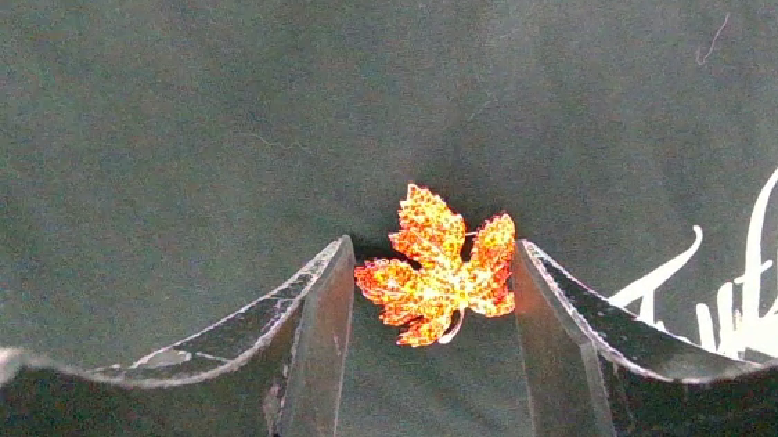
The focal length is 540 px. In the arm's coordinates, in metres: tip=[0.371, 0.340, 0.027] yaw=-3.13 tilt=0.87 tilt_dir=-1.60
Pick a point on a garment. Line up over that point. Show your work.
Garment: at (598, 44)
Where the gripper would land: (433, 256)
Error right in the image: about 0.048 m
Error up in the image: about 0.059 m
Image right, in the arm's axes = (cos(yaw), sin(yaw)) = (cos(-3.13), sin(-3.13)) = (-1.000, -0.012)
Image up, in the arm's axes = (-sin(yaw), cos(yaw)) = (0.012, -1.000)
Move = error right * image right + error up * image up = 0.048 * (-1.000, -0.012) + 0.059 * (0.012, -1.000) = (-0.047, -0.060) m
New position = tip + move = (0.371, 0.340) + (-0.047, -0.060) = (0.324, 0.280) m
Distance to move = sqrt((-0.047)^2 + (-0.060)^2) = 0.076 m
Lined up before moving (within 0.02 m)? 0.076 >= 0.02, so no
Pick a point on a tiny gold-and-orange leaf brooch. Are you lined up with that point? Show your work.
Tiny gold-and-orange leaf brooch: at (422, 298)
Where the gripper would land: (433, 256)
Error right in the image: about -0.003 m
Error up in the image: about -0.012 m
Image right, in the arm's axes = (cos(yaw), sin(yaw)) = (cos(-3.13), sin(-3.13)) = (-1.000, -0.012)
Image up, in the arm's axes = (-sin(yaw), cos(yaw)) = (0.012, -1.000)
Move = error right * image right + error up * image up = -0.003 * (-1.000, -0.012) + (-0.012) * (0.012, -1.000) = (0.003, 0.012) m
New position = tip + move = (0.371, 0.340) + (0.003, 0.012) = (0.374, 0.352) m
Distance to move = sqrt(0.003^2 + 0.012^2) = 0.012 m
Lined up (within 0.02 m)? 0.012 < 0.02, so yes
